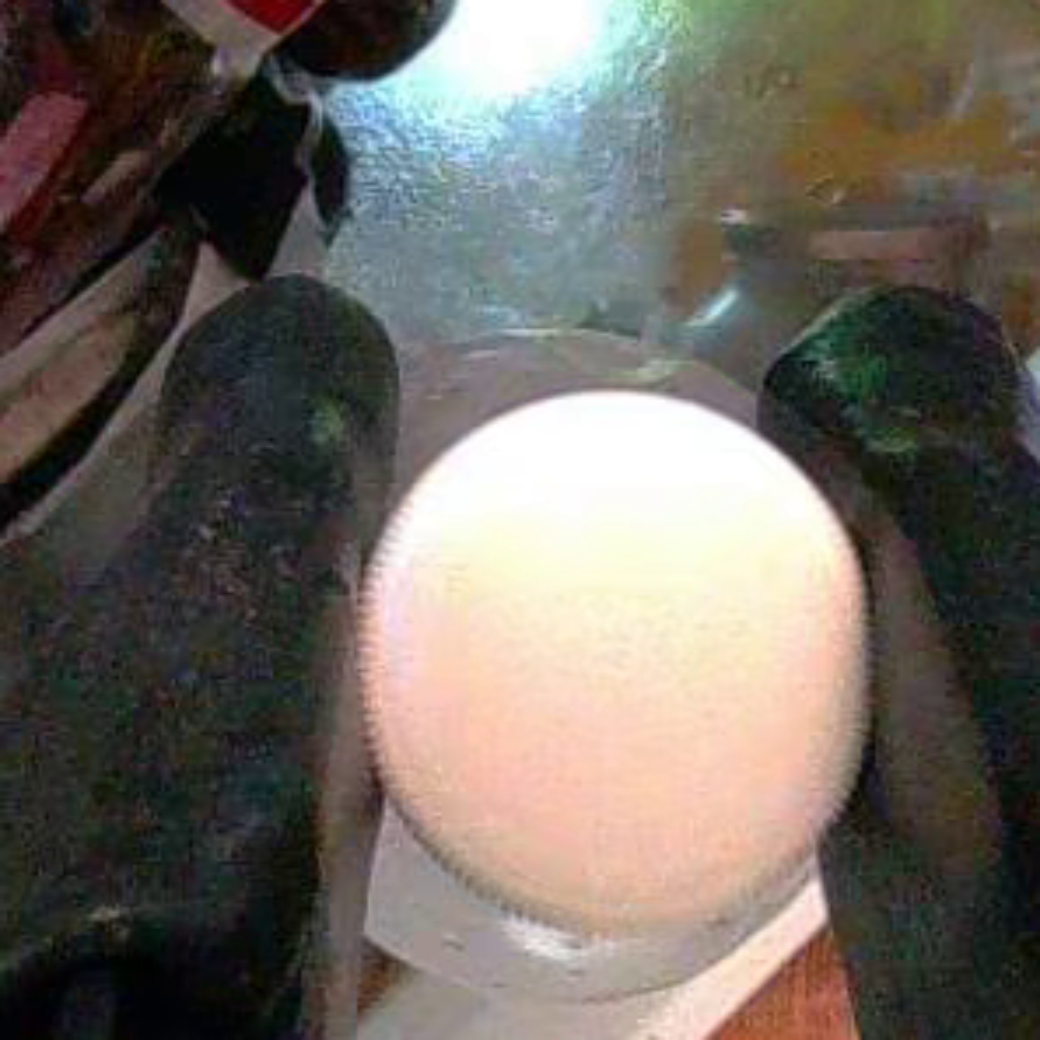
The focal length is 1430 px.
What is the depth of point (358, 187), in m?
0.380
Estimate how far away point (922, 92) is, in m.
0.317
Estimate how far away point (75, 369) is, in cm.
33.4
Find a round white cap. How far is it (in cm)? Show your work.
Location: (614, 649)
Opposite edges: (616, 393), (616, 936)
Apparent size = 936 - 393 = 543 px
Actual size ≈ 2.8 cm
Depth = focal length * actual size / apparent size = 1430 * 2.8 / 543 = 7.4 cm
